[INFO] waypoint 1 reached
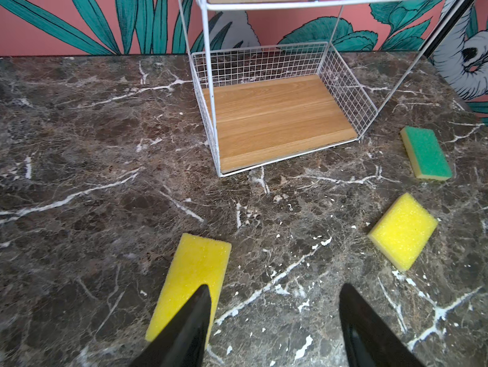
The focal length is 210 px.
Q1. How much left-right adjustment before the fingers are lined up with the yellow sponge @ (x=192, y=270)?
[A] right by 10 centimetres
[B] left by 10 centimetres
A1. [B] left by 10 centimetres

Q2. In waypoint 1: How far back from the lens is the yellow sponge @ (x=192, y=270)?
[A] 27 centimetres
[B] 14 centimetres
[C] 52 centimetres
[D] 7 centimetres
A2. [A] 27 centimetres

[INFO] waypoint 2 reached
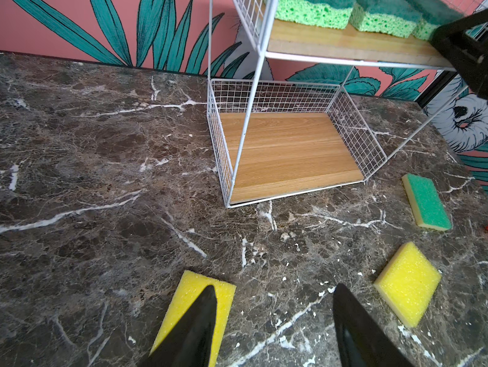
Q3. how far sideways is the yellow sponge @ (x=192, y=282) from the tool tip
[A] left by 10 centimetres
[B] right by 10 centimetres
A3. [A] left by 10 centimetres

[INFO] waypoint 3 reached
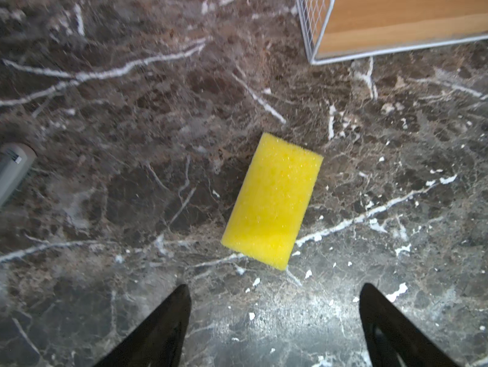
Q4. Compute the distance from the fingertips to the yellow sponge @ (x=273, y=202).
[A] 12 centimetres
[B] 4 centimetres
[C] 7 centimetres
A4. [A] 12 centimetres

